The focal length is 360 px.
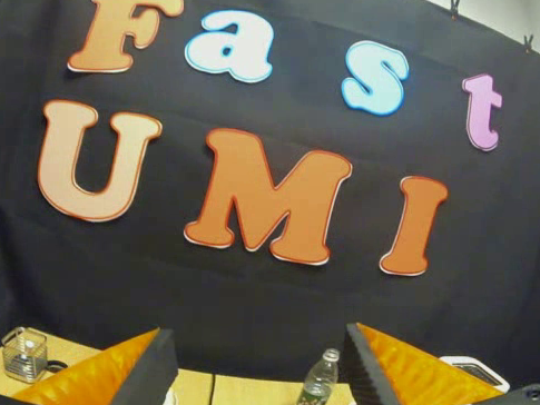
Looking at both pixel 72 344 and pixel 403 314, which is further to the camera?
pixel 403 314

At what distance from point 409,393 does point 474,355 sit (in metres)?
1.15

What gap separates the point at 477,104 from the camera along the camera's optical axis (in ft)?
2.76

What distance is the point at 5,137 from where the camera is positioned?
66.4cm

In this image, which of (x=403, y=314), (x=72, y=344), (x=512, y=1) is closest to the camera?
(x=72, y=344)

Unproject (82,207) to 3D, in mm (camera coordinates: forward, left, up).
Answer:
(711, 411, -18)

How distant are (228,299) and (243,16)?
0.75 meters

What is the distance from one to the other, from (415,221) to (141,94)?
72.8 centimetres

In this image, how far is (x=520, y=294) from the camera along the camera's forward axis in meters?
0.92

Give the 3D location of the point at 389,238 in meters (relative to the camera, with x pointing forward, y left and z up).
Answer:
(0.822, -0.286, -0.101)

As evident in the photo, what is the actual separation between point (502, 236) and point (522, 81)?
0.57 metres

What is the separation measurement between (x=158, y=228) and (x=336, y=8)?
2.458ft

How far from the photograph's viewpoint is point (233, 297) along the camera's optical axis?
2.538 feet

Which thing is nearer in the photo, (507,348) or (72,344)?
(72,344)

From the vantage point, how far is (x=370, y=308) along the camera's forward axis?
836 millimetres

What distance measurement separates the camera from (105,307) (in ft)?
2.41

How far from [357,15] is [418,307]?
88.7 cm

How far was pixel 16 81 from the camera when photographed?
2.139 ft

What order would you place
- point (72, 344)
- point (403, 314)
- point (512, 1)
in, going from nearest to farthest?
point (72, 344)
point (403, 314)
point (512, 1)

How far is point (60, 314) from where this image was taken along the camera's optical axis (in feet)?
2.36

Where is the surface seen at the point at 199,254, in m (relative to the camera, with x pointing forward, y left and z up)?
(0.753, 0.150, -0.128)

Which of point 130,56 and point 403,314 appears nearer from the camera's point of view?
point 130,56

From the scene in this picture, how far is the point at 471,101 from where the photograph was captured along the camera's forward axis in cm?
83.7
